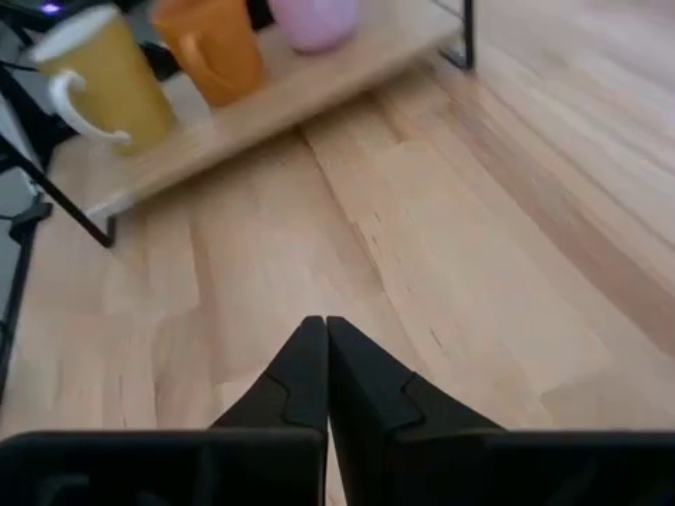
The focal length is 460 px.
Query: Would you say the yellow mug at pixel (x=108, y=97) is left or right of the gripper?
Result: left
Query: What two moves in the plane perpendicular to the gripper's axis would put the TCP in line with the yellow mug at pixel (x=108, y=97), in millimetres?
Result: left by 176 / up by 46
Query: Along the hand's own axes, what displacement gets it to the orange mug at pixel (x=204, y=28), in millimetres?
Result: left by 83 / up by 103 / forward by 349
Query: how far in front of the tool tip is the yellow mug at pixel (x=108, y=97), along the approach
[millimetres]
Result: 352
